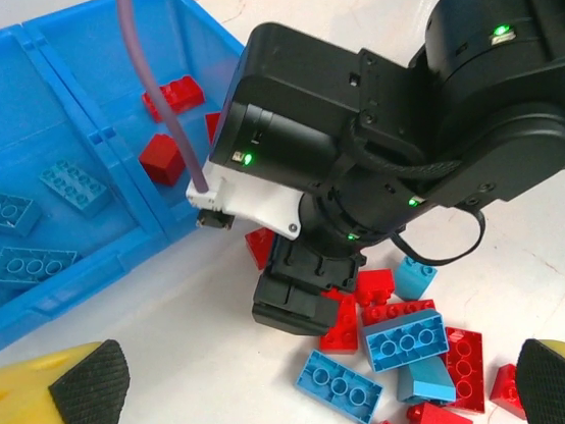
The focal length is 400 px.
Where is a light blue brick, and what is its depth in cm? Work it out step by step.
Location: (331, 383)
Edge pixels: (304, 367), (375, 407)
Apparent size = √((375 − 304)² + (407 − 367)²) = 81 px
Actual size ≈ 6.3 cm
Distance = focal length × actual size ÷ apparent size = 400 × 6.3 ÷ 81 = 31.1 cm
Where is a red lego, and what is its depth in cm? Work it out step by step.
Location: (162, 161)
Edge pixels: (148, 145), (179, 176)
Apparent size = √((179 − 148)² + (176 − 145)²) = 44 px
Actual size ≈ 4.3 cm
Distance = focal length × actual size ÷ apparent size = 400 × 4.3 ÷ 44 = 39.1 cm
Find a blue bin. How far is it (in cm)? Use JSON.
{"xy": [79, 39], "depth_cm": 40.2}
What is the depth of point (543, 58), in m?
0.128
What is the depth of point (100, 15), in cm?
40.2
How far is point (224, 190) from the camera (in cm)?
25.8
